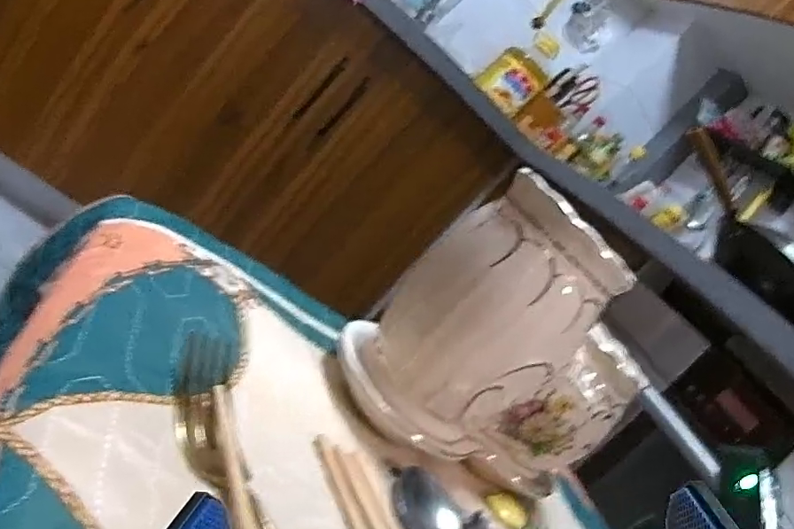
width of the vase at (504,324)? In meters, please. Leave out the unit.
0.138
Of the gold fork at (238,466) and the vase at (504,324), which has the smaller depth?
gold fork
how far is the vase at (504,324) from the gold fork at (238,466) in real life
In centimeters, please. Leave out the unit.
13.3
